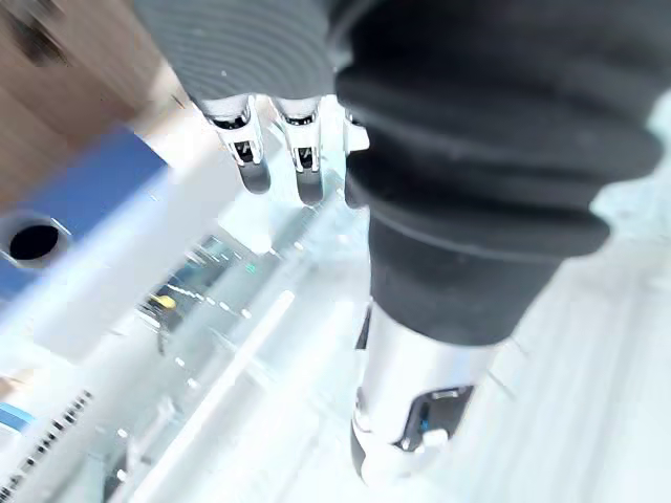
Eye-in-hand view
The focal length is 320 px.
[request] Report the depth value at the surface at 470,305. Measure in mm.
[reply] 147 mm
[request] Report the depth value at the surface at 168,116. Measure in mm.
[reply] 302 mm
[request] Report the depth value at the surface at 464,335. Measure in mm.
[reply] 169 mm
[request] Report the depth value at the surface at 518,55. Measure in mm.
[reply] 45 mm
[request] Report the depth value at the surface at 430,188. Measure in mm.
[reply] 98 mm
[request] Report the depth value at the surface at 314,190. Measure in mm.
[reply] 203 mm
